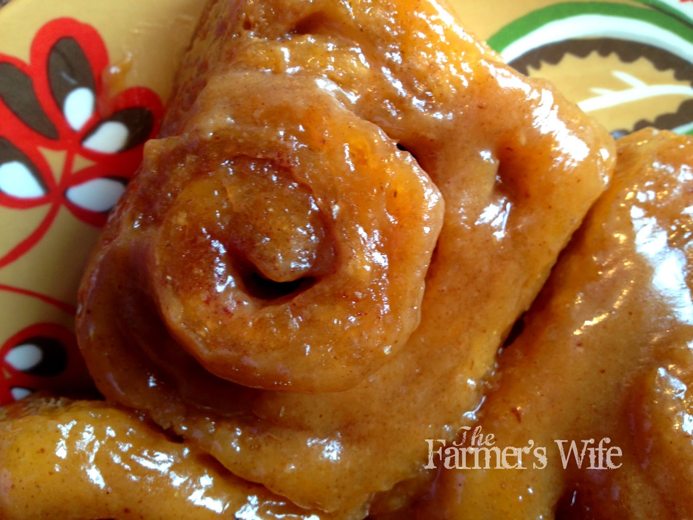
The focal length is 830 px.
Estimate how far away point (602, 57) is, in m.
0.192
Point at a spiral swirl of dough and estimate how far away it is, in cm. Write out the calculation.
Location: (287, 236)
Edges: (215, 78), (351, 386)
Apparent span = √((351 - 215)² + (386 - 78)²) = 337 px
Real span ≈ 5.3 cm
Depth = focal length × real span / apparent span = 830 × 5.3 / 337 = 13.1 cm
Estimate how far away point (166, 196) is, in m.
0.137
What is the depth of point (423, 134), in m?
0.139
